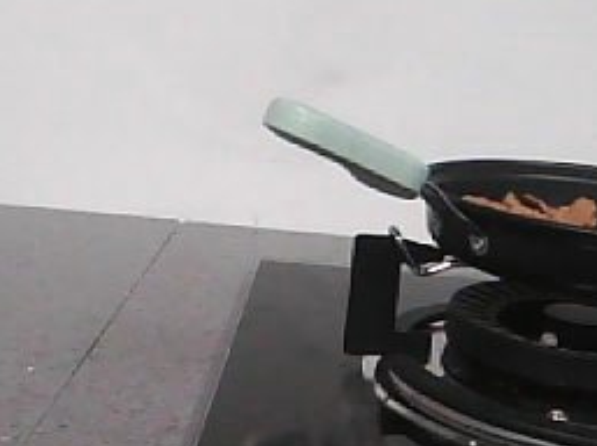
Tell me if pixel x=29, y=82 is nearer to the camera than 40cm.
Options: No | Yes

No

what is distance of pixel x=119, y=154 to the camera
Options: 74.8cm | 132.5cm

74.8cm

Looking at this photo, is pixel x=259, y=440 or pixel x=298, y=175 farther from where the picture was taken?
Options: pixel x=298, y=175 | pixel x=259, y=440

pixel x=298, y=175

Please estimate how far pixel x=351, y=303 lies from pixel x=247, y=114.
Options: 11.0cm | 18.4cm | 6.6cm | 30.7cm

30.7cm

